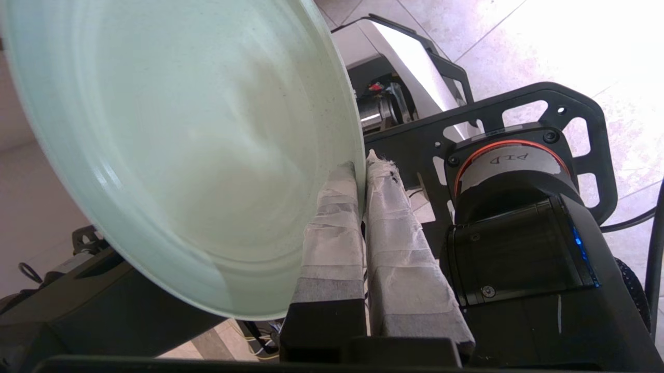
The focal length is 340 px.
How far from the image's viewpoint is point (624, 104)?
2.990ft

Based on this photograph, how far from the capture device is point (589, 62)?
89.0 centimetres

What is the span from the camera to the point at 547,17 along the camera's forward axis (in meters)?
0.869

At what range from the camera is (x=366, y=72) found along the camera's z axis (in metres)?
0.862

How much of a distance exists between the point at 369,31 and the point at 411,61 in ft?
0.408

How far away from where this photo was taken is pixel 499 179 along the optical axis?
22.6 centimetres

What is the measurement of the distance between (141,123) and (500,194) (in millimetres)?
233

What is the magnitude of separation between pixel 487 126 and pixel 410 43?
58.5 cm

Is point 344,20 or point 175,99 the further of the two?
point 344,20

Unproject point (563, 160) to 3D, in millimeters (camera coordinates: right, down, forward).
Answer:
(181, -20, 260)

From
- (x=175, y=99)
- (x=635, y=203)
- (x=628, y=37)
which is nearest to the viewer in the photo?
(x=175, y=99)

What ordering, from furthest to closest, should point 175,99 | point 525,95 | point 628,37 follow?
point 628,37
point 525,95
point 175,99

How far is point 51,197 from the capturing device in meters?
1.511

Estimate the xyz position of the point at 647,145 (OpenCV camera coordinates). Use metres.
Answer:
(0.893, -0.115, 0.942)

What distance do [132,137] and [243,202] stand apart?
7.8 cm

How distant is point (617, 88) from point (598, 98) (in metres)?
0.045

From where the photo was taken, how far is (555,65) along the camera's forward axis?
91.5cm

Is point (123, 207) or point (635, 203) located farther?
point (635, 203)

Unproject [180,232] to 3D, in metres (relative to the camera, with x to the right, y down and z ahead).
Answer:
(-0.101, 0.030, 0.216)

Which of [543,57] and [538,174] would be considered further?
[543,57]

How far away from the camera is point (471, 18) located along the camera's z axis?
923 mm

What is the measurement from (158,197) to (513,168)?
23.9 cm

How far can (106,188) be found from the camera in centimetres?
20.1
